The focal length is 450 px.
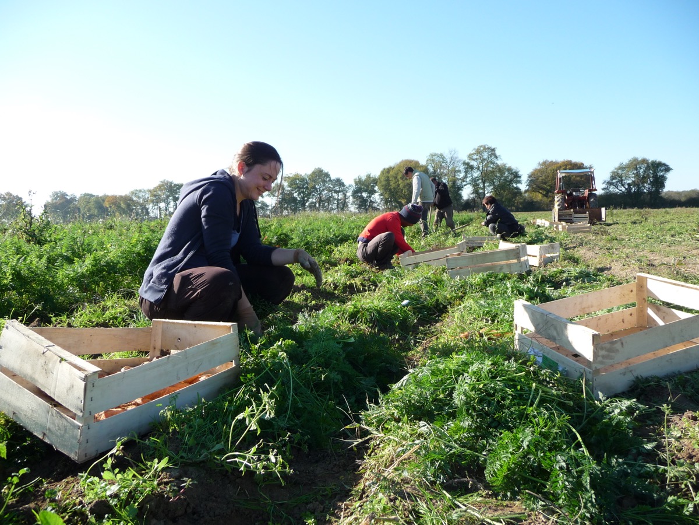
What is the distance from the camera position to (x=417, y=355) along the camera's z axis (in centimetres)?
372

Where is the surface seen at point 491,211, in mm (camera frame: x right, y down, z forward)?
(3539, -1272, 11203)

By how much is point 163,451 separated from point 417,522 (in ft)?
4.02

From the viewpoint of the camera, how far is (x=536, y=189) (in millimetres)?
65375

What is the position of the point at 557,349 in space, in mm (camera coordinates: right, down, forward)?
(1514, 629, 3264)

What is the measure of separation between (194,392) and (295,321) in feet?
7.25

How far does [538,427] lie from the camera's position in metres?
2.16

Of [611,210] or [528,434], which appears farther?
[611,210]

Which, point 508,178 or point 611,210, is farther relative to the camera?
point 508,178

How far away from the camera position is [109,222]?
1291 cm

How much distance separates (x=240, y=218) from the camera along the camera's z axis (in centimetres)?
407

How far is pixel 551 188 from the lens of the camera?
63500 mm

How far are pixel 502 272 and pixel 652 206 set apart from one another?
51762 mm

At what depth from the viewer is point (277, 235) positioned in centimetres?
963

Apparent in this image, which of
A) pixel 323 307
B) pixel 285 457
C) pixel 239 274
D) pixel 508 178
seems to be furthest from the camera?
pixel 508 178

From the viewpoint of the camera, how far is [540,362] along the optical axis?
2.97 m

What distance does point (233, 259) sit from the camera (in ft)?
14.6

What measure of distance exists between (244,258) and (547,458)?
10.6ft

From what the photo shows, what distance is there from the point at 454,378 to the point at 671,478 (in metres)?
1.09

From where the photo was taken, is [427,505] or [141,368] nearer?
[427,505]

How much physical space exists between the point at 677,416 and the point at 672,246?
938 centimetres

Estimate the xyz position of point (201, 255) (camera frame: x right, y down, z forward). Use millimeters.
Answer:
(-1147, -56, 3475)

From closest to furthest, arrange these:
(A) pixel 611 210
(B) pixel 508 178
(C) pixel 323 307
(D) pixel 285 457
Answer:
(D) pixel 285 457
(C) pixel 323 307
(A) pixel 611 210
(B) pixel 508 178
